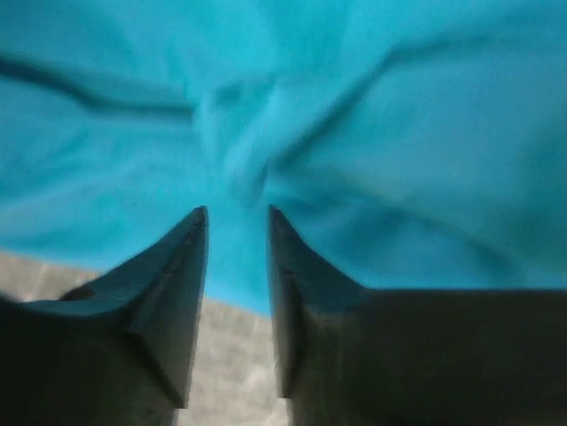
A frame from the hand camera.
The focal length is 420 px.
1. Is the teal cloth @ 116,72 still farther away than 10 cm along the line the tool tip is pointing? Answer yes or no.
No.
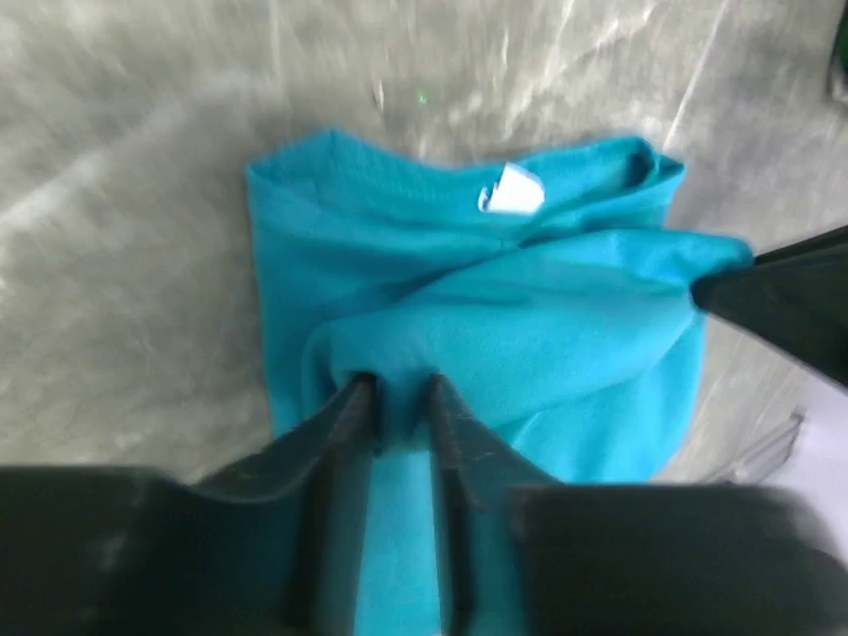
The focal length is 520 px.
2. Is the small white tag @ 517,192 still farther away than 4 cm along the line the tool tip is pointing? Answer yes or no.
Yes.
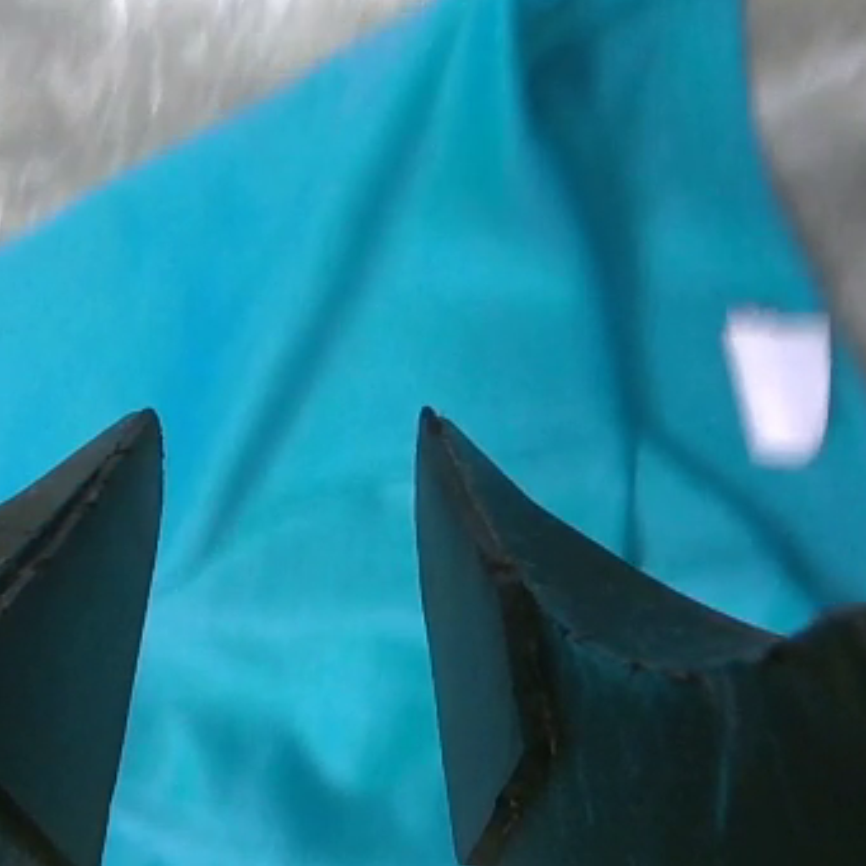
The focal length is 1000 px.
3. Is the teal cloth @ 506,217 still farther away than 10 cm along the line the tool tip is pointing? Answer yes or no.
No.
